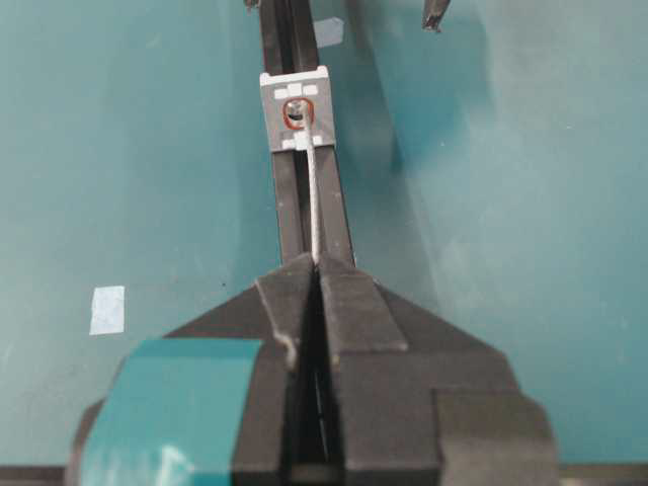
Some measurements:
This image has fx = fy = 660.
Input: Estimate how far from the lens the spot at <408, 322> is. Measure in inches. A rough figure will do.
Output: roughly 4 inches
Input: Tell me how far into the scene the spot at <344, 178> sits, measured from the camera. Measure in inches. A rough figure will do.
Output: roughly 9 inches
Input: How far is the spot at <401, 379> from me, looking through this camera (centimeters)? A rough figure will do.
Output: roughly 8 centimeters
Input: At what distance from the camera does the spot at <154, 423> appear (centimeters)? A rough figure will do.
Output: roughly 7 centimeters
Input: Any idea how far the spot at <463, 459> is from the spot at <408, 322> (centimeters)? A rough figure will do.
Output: roughly 3 centimeters
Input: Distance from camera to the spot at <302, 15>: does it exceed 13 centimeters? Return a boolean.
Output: true
